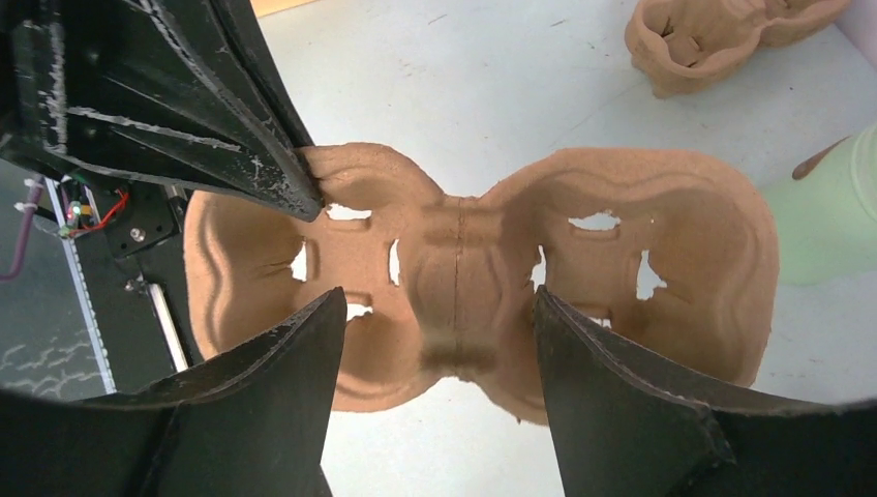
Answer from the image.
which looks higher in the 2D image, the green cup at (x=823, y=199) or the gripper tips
the green cup at (x=823, y=199)
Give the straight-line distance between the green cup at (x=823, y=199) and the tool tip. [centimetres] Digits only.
35.8
